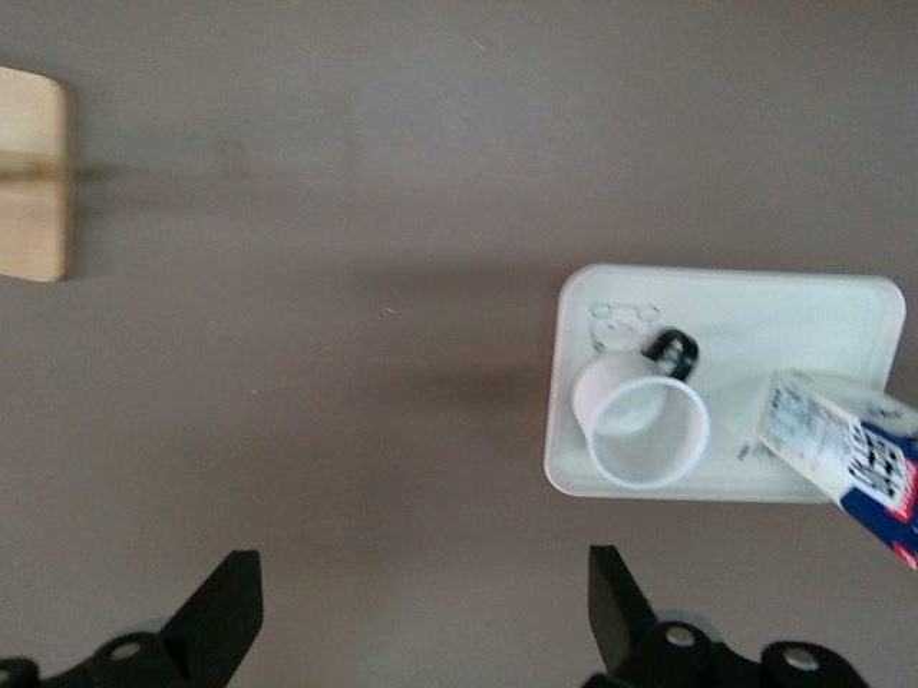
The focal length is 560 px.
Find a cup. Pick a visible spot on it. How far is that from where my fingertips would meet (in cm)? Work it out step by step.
Where the fingertips would meet: at (428, 560), depth ~ 16.4 cm
Cup: at (646, 422), depth ~ 52.0 cm
Ahead = object depth - fingertip depth = 52.0 - 16.4 = 35.6 cm
Right of the fingertips ~ 18.1 cm
Down from the fingertips ~ 0.5 cm
Total distance = sqrt(ahead**2 + right**2 + down**2) = sqrt(35.6**2 + 18.1**2 + 0.5**2) = 39.9 cm
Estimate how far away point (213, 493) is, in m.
0.53
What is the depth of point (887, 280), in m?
0.48
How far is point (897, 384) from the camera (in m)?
0.52
